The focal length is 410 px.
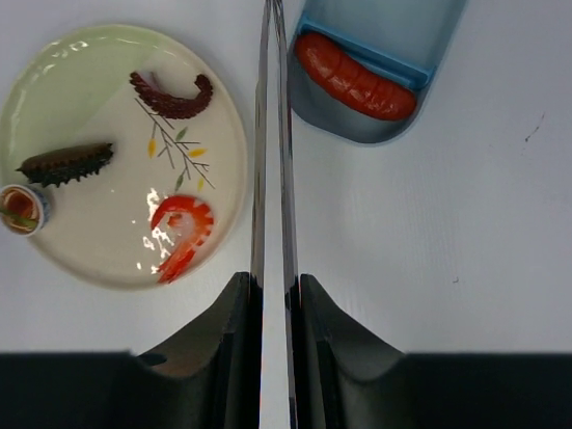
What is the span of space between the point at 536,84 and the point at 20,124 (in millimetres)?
404

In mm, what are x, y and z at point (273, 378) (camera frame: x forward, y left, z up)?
(349, 11, -144)

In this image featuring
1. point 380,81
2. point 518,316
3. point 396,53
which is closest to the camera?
point 380,81

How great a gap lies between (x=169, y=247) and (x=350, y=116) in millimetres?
177

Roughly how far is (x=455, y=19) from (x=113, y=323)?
1.204 ft

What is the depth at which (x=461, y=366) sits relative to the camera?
0.110 feet

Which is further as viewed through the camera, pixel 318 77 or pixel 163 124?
pixel 163 124

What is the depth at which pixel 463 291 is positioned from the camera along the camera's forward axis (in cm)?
32.9

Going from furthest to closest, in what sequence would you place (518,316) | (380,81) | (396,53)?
(518,316), (396,53), (380,81)

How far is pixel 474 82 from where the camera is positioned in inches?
12.13

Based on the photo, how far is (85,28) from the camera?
12.27 inches

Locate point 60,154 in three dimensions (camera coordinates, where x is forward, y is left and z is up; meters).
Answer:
(0.307, 0.171, 0.046)

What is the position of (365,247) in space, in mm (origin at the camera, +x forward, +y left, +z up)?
(330, -65, -27)

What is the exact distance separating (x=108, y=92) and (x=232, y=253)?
0.526ft

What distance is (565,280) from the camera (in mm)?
323

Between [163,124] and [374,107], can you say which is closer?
[374,107]

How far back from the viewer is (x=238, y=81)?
0.32m

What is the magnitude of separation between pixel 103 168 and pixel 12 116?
0.09m

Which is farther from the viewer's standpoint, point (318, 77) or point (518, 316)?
point (518, 316)

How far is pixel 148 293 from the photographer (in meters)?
0.35

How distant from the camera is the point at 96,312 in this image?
0.35m

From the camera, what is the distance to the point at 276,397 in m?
0.35

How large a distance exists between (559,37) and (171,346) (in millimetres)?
348
